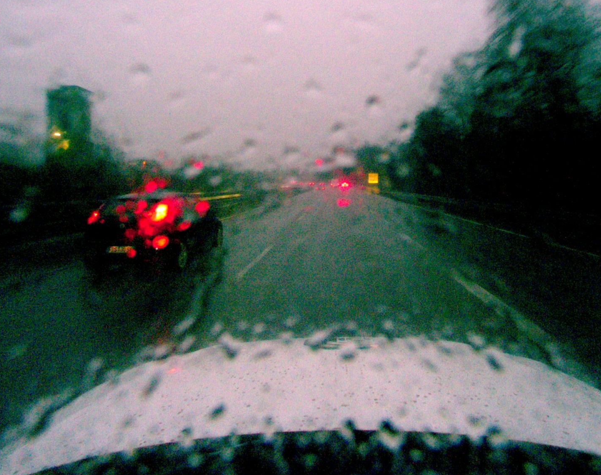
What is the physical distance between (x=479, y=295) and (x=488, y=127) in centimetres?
2173

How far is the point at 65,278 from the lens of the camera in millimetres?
5768

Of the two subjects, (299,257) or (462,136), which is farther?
(462,136)

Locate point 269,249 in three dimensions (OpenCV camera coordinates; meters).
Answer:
(-0.70, 0.26, 10.11)

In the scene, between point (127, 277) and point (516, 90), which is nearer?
point (127, 277)

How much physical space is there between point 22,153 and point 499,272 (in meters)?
30.7

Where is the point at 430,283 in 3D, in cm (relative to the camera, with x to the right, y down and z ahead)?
(202, 69, 626)

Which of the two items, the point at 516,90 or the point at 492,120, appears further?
the point at 492,120

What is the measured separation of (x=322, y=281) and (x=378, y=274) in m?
1.06

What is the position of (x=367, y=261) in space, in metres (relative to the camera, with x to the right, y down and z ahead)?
(1.39, 0.47, 8.23)

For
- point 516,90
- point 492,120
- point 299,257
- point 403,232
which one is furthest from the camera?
point 492,120

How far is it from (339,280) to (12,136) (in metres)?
27.8

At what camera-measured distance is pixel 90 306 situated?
18.9 feet

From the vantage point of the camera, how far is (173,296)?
6168mm

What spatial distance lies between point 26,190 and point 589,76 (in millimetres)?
32832

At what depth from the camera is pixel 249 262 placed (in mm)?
8396

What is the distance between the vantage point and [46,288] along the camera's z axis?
225 inches

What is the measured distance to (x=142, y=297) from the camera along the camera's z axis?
5.94 metres

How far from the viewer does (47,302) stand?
5.78 m

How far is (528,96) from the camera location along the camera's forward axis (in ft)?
57.8

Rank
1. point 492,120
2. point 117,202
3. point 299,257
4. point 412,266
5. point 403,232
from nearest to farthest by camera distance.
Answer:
point 117,202 < point 412,266 < point 299,257 < point 403,232 < point 492,120

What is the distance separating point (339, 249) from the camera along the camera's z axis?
33.0 feet

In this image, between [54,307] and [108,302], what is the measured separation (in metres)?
0.64
